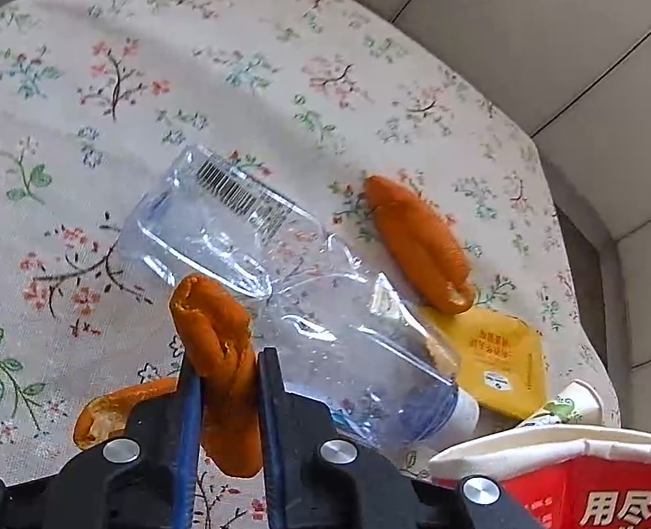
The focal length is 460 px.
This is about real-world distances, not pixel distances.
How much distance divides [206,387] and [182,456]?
0.026 meters

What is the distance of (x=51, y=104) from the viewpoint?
0.622ft

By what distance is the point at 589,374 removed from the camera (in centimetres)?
35.9

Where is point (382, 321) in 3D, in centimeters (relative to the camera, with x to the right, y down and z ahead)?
(2.6, 2.5, 20.4)

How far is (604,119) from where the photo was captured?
857 millimetres

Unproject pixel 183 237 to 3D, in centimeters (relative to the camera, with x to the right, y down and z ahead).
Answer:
(-5.4, -1.0, 17.1)

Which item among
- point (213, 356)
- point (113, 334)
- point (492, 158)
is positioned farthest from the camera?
point (492, 158)

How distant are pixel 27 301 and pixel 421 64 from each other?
36.4cm

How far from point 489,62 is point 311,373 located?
35.34 inches

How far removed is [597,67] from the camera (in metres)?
0.779

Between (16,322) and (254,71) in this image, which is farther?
(254,71)

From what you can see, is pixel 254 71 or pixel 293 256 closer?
pixel 293 256

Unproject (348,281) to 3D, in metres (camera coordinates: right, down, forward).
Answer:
(0.010, 0.007, 0.201)

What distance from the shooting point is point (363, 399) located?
0.641 ft

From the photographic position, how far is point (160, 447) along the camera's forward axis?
0.075m

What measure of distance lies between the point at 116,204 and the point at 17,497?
0.152 metres

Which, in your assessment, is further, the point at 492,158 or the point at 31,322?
the point at 492,158

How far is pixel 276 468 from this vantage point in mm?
78

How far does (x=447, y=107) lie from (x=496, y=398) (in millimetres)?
243

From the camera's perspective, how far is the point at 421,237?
25.9 centimetres

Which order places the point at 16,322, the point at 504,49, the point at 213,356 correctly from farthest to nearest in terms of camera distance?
the point at 504,49 → the point at 16,322 → the point at 213,356

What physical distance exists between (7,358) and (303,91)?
228 millimetres

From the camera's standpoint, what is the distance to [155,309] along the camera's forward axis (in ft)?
0.591
